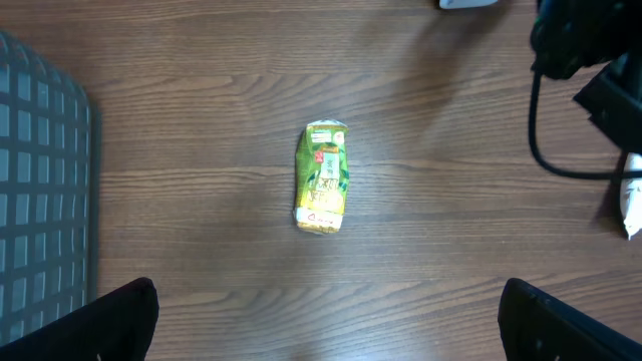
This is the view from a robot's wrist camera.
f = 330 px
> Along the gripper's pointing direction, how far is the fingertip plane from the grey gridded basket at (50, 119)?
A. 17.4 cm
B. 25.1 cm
B
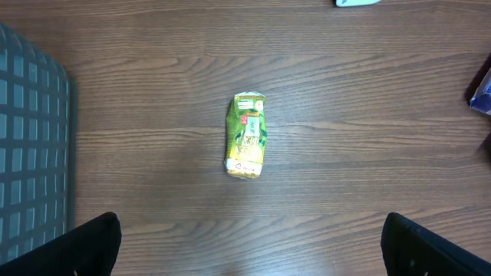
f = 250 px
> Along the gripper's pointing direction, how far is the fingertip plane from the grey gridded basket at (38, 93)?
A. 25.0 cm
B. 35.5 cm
A
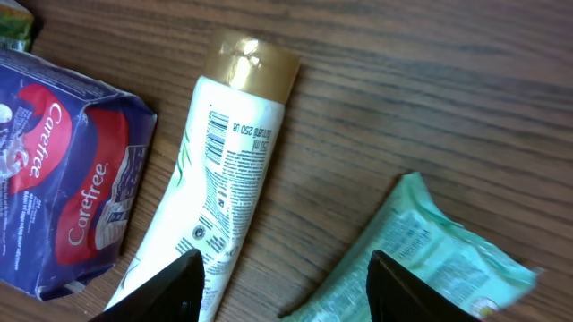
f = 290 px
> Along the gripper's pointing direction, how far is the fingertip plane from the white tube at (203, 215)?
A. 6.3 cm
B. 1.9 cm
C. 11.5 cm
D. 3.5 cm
A
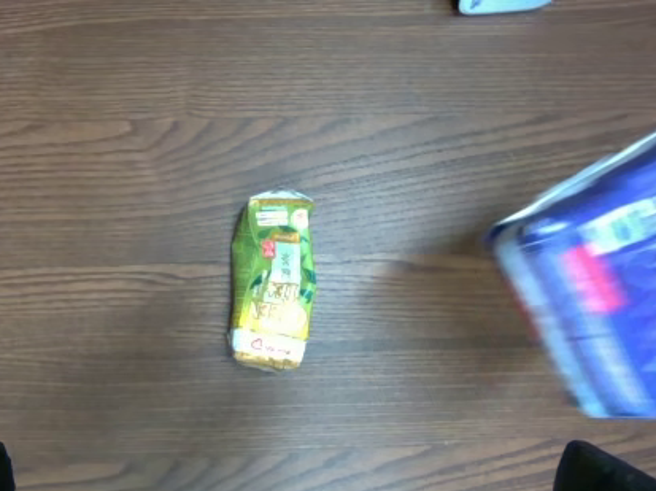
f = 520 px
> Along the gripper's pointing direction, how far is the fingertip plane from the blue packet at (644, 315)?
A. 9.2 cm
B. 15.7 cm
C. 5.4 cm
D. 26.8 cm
B
